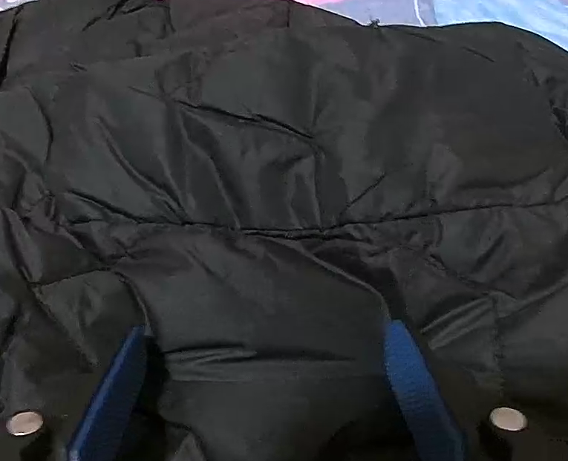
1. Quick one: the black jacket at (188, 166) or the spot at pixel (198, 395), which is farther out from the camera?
the black jacket at (188, 166)
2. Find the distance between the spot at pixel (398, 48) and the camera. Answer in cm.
14.6 cm
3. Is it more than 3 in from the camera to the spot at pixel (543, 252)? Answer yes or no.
yes
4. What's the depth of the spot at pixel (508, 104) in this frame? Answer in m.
0.138 m
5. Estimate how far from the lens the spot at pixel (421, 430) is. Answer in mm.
80 mm
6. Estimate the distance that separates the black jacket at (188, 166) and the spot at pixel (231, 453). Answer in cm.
8.5 cm
